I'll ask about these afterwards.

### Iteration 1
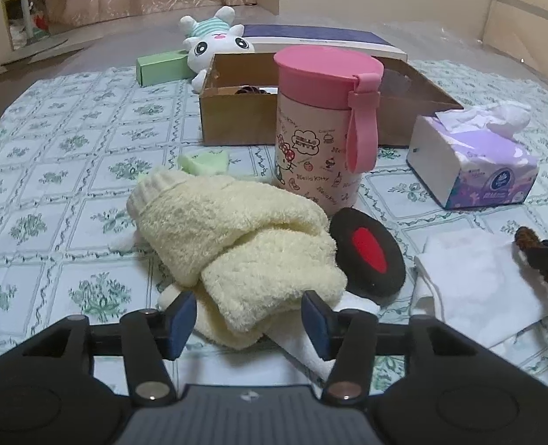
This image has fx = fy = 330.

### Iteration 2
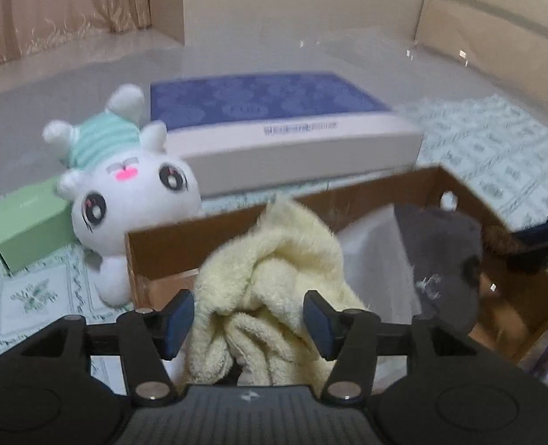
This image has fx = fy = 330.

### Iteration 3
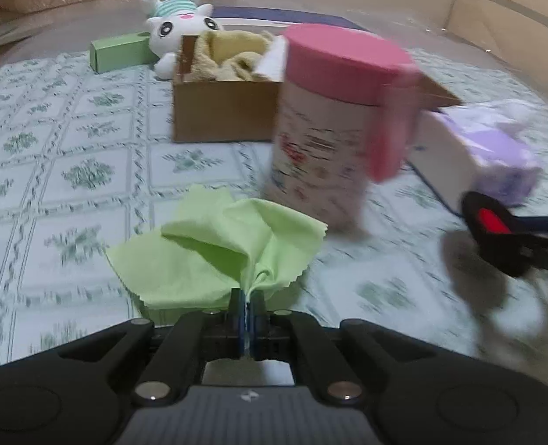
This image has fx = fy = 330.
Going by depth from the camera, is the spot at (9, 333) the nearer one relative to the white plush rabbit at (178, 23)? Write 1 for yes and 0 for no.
1
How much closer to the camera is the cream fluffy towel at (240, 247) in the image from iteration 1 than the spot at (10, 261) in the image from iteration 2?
5.9 centimeters
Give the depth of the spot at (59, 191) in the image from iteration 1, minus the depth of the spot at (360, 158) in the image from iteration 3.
9.8 centimeters
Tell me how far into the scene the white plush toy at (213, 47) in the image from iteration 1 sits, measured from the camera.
49.7 centimeters
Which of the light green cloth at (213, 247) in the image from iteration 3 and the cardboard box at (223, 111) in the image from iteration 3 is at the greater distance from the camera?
the cardboard box
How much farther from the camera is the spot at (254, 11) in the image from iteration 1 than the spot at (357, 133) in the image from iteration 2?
107.2 centimeters
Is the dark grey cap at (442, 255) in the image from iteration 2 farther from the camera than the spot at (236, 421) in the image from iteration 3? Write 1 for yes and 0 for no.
1
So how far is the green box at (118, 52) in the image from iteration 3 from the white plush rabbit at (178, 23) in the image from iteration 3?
11.9 centimeters
